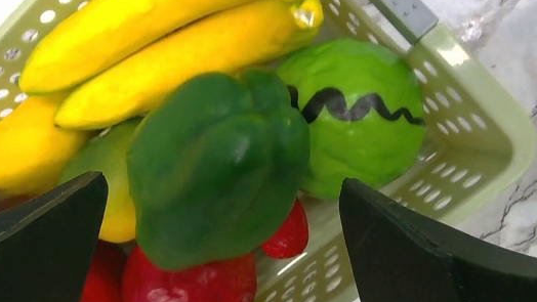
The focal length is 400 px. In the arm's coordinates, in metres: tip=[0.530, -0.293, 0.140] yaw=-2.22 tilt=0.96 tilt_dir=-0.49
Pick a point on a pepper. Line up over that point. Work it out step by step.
Pepper: at (218, 156)
Where the gripper would land: (219, 188)
Offset right in the image ≈ 0.002 m
Offset up in the image ≈ 0.012 m
Image right, in the arm's axes = (cos(yaw), sin(yaw)) = (cos(-2.22), sin(-2.22)) = (-0.605, -0.797)
Image up, in the arm's axes = (-sin(yaw), cos(yaw)) = (0.797, -0.605)
Move = offset right × image right + offset up × image up = 0.002 × (-0.605, -0.797) + 0.012 × (0.797, -0.605) = (0.008, -0.009) m
New position = tip + move = (0.530, -0.293) + (0.008, -0.009) = (0.538, -0.302) m
Distance to move = √(0.008² + (-0.009)²) = 0.012 m
Lined up before moving (within 0.02 m)? 0.012 < 0.02, so yes
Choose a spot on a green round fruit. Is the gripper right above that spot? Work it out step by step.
Green round fruit: at (358, 96)
Where the gripper would land: (219, 188)
Offset right in the image ≈ 0.051 m
Offset up in the image ≈ 0.036 m
Image right, in the arm's axes = (cos(yaw), sin(yaw)) = (cos(-2.22), sin(-2.22)) = (-0.605, -0.797)
Image up, in the arm's axes = (-sin(yaw), cos(yaw)) = (0.797, -0.605)
Move = offset right × image right + offset up × image up = 0.051 × (-0.605, -0.797) + 0.036 × (0.797, -0.605) = (-0.002, -0.062) m
New position = tip + move = (0.530, -0.293) + (-0.002, -0.062) = (0.528, -0.355) m
Distance to move = √((-0.002)² + (-0.062)²) = 0.062 m
Lined up (within 0.02 m)? 0.062 ≥ 0.02, so no
